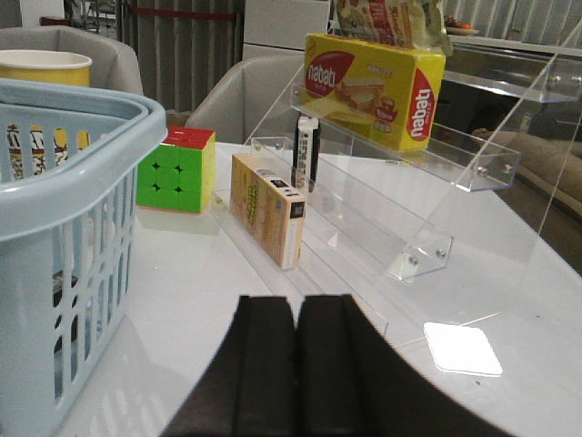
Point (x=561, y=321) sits 46.3 cm from the camera.
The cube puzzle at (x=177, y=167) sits 57.2 cm from the camera.
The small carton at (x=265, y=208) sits 49.9 cm from the camera.
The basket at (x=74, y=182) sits 20.4 cm from the camera.
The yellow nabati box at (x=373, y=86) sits 45.3 cm from the camera.
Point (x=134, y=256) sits 49.3 cm from the camera.
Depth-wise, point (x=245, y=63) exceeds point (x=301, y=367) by 96.6 cm.
